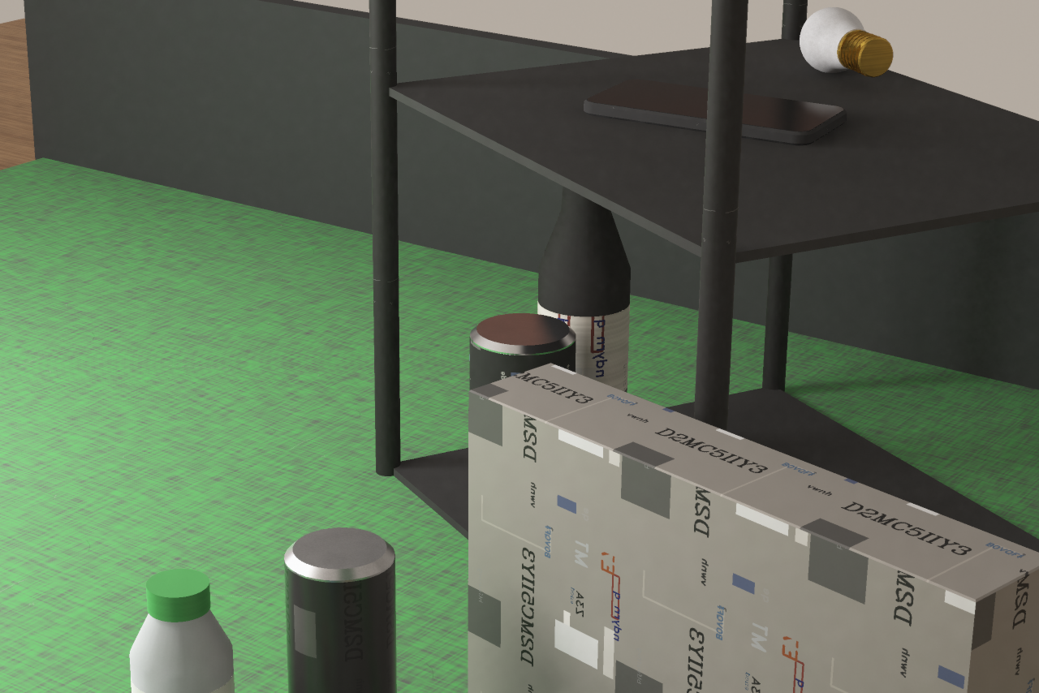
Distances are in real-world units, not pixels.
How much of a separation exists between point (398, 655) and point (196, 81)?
3.038 feet

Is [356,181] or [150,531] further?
[356,181]

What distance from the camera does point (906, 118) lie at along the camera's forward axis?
127.2cm

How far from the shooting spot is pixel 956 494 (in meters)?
1.393

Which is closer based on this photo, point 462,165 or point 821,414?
point 821,414

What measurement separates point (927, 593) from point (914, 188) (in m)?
0.330

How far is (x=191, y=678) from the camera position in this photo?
39.65 inches

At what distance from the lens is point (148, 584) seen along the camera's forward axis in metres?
1.013

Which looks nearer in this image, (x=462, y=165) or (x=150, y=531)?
(x=150, y=531)

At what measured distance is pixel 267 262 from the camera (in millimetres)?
1839

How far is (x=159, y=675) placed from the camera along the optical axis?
39.60 inches

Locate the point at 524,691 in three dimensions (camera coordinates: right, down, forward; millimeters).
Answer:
(3, 174, 1075)

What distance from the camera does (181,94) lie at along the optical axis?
200.3cm

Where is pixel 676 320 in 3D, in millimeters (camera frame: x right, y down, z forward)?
(126, -21, 1712)

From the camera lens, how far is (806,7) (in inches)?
57.69

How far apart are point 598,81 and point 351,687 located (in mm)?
487

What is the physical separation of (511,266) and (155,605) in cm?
86.6
